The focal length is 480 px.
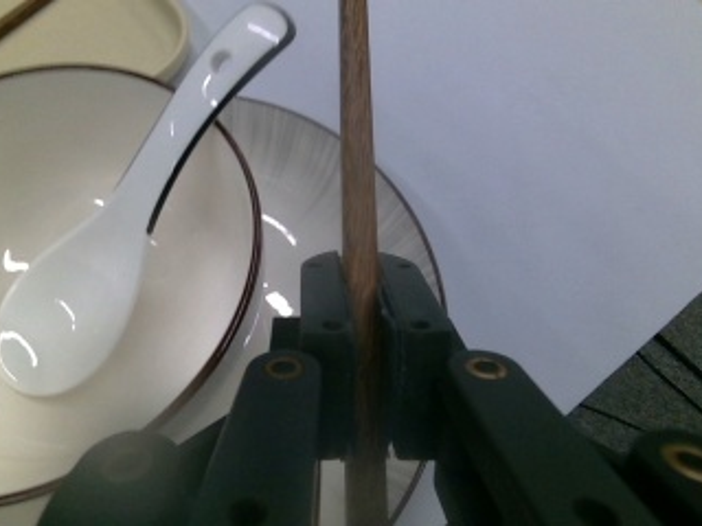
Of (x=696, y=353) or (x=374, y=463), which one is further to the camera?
(x=696, y=353)

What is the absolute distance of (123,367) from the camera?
0.145 m

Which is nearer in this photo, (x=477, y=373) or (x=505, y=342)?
(x=477, y=373)

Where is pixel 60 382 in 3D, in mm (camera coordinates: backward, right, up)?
(-135, -86, -36)

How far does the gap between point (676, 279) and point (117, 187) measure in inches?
8.14

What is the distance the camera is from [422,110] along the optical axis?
0.220 meters

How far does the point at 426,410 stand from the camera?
77 millimetres

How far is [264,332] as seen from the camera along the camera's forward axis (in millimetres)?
167

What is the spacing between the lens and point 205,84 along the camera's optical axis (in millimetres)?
119

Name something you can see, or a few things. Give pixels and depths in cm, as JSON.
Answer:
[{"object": "spoon", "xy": [123, 218], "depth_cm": 13.1}, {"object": "chopstick", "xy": [356, 143], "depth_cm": 10.3}, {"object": "plate", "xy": [310, 165], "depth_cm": 18.1}]

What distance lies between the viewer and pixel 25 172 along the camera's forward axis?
139mm

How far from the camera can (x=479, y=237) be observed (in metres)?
0.197

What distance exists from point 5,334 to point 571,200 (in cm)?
21.5

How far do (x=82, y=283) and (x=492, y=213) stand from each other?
0.156 metres

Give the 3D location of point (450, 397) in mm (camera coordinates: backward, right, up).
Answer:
(-69, 14, -19)

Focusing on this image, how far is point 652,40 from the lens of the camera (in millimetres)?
245
